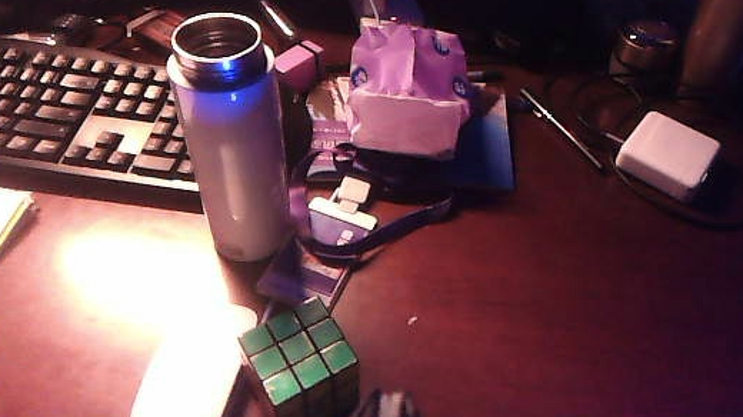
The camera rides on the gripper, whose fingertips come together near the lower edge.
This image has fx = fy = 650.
- Sideways distance, fingertips to the white mouse? Tell me briefly.
- About 0.169 meters left.
- How far must I push the gripper forward so the fingertips line up with the white mouse? Tell me briefly.
- Something like 0.236 meters.
